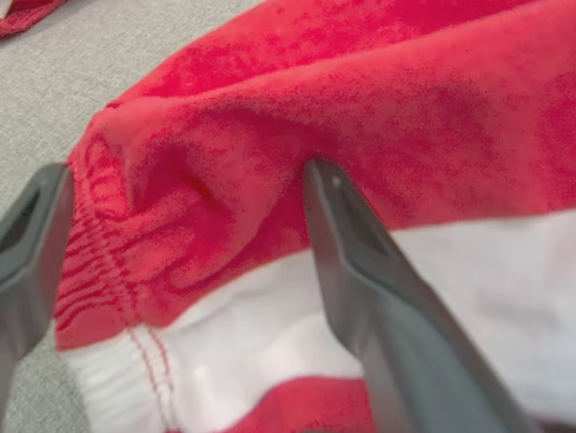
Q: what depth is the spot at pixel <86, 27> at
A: The depth is 0.337 metres.
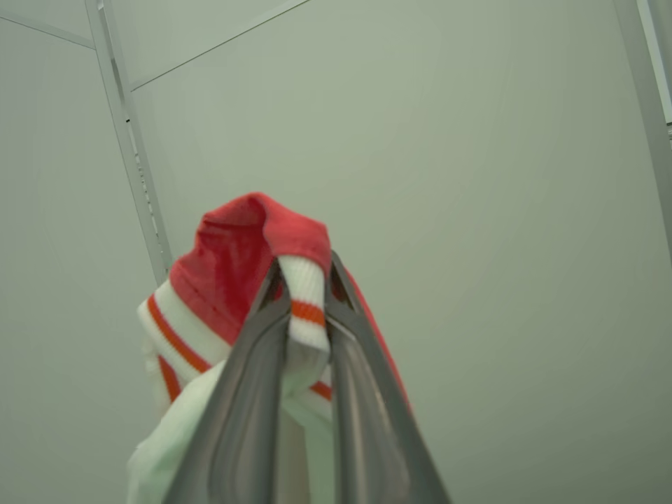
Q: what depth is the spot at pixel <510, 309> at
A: The depth is 0.633 metres.
